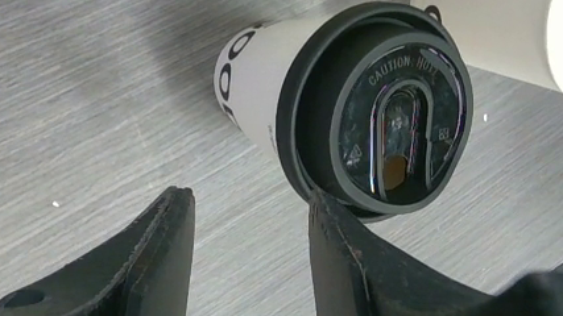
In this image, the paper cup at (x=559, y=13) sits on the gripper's right.
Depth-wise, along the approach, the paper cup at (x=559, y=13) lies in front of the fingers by 11.0 cm.
